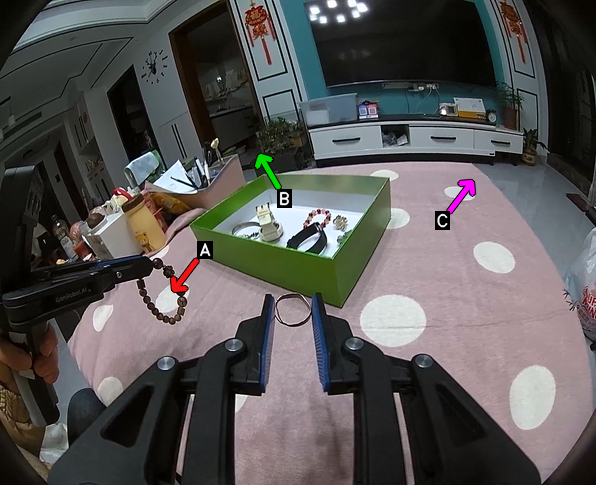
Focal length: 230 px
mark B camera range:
1.99 m
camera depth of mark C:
0.40 m
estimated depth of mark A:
0.35 m
